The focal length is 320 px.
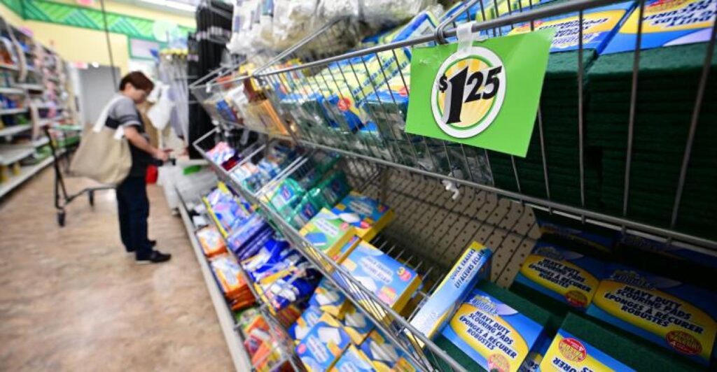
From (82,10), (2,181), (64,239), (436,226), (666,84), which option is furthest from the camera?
(82,10)

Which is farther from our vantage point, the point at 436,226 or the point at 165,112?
the point at 165,112

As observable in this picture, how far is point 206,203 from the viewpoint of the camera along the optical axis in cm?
234

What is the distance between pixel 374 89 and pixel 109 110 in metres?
2.54

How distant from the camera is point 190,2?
2869 mm

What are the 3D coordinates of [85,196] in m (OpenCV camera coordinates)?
(-3.75, 0.15, 4.45)

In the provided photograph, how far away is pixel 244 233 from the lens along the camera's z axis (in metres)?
1.70

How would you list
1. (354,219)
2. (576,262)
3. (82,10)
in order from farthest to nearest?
(82,10) > (354,219) > (576,262)

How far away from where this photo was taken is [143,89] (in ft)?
8.51

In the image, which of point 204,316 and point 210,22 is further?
point 210,22

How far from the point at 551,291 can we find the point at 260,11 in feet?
4.84

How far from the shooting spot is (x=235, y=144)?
8.70 ft

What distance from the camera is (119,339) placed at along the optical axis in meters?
1.90

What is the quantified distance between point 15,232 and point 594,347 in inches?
186

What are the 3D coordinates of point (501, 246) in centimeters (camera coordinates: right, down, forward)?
(47, 20, 106)

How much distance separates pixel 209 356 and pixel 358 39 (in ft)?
5.85

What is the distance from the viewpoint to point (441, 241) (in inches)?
47.6

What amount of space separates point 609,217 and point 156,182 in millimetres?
5845

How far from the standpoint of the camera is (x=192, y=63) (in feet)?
9.32

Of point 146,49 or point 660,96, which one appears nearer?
point 660,96

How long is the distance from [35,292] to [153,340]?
1207 millimetres

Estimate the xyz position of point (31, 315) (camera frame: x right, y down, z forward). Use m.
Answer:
(-2.12, 0.84, 2.09)

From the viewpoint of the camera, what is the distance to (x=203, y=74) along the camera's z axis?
268 cm
